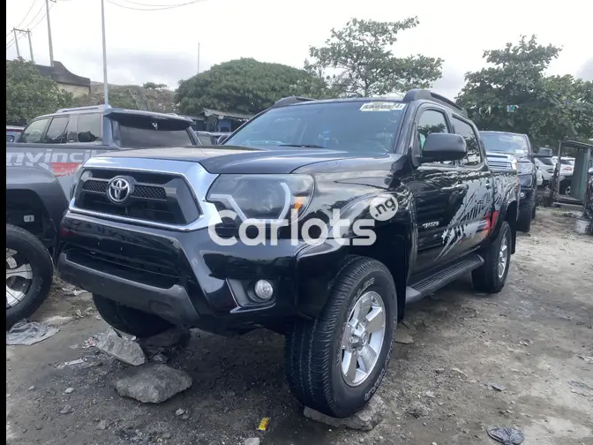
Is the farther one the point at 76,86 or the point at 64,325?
the point at 76,86

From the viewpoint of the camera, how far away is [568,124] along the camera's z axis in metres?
17.4

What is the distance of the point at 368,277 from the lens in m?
2.56

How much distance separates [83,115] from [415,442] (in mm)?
5327

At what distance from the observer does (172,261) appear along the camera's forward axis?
223cm

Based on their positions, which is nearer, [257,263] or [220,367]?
[257,263]

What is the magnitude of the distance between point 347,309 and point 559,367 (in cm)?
213

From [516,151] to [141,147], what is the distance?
28.0 feet

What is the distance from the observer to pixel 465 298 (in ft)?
16.5

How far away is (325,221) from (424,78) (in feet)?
75.4

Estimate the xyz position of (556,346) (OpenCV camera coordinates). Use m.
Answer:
(2.18, 1.04, 3.87)

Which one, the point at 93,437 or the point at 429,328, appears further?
the point at 429,328

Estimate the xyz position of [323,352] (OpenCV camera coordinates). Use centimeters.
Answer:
(14, 66, 235)

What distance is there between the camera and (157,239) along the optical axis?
2.25m

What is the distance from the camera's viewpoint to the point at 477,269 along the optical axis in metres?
4.98

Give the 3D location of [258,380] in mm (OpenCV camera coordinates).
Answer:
(-254, 1051, 3084)

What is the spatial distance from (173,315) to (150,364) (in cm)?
115

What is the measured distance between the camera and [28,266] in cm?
387

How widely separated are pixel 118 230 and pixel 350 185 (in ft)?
4.10

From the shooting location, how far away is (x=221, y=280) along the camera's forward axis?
216 cm

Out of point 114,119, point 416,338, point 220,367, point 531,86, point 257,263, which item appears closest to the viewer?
point 257,263

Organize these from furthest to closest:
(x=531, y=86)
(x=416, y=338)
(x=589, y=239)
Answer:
(x=531, y=86)
(x=589, y=239)
(x=416, y=338)

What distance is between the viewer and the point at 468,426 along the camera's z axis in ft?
8.74
